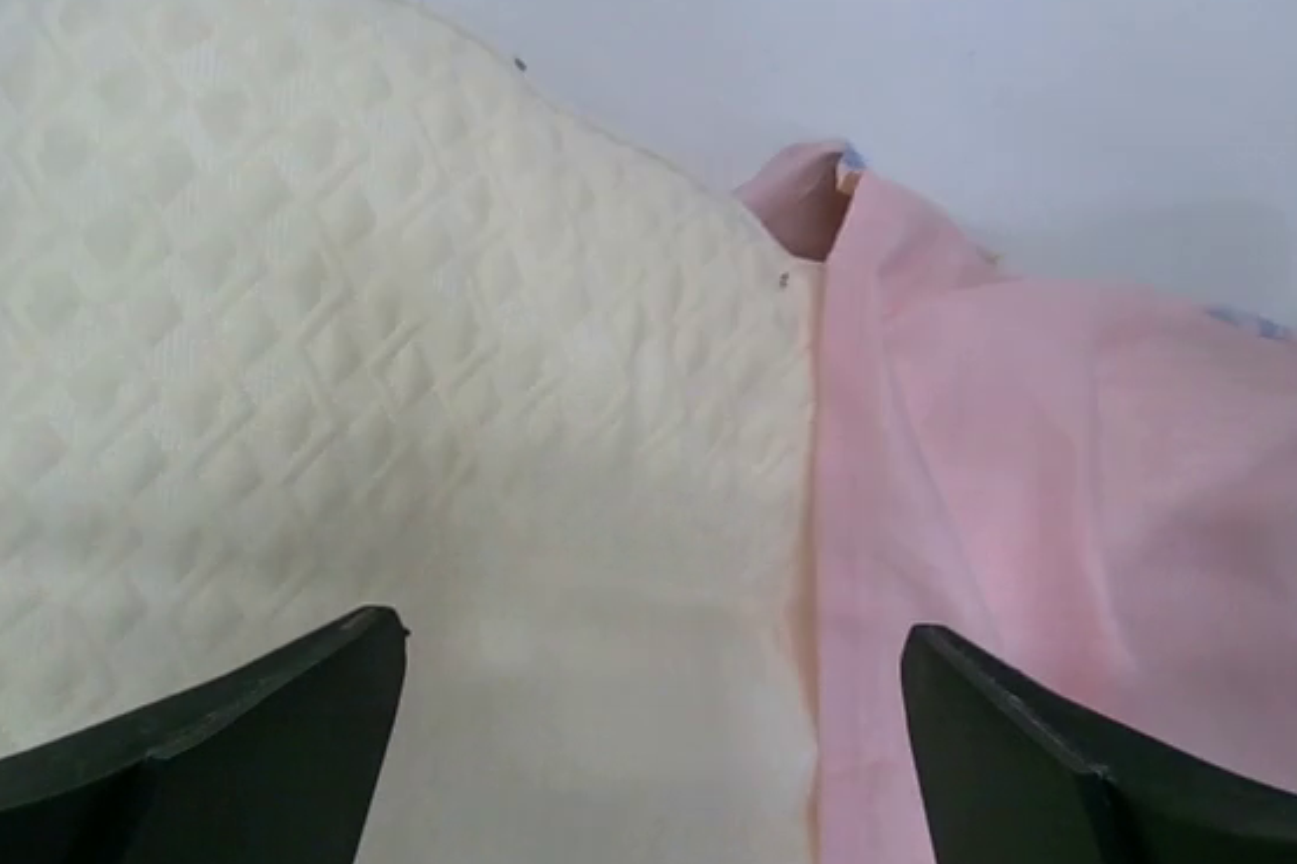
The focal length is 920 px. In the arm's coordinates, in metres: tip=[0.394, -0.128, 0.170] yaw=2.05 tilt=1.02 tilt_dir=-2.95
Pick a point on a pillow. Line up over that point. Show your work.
Pillow: pixel (319, 326)
Where the gripper would land: (532, 627)
Gap right in the image ~ -0.050 m
Gap up in the image ~ 0.061 m
Image right, in the arm's axes = (cos(yaw), sin(yaw)) = (cos(2.05), sin(2.05)) = (-0.461, 0.887)
Image up, in the arm's axes = (-sin(yaw), cos(yaw)) = (-0.887, -0.461)
Move = gap right * image right + gap up * image up = -0.050 * (-0.461, 0.887) + 0.061 * (-0.887, -0.461) = (-0.031, -0.072) m
New position = tip + move = (0.394, -0.128) + (-0.031, -0.072) = (0.363, -0.200) m
Length of the move = sqrt((-0.031)**2 + (-0.072)**2) = 0.078 m
Lined up to begin with (within 0.02 m)? 0.078 >= 0.02, so no
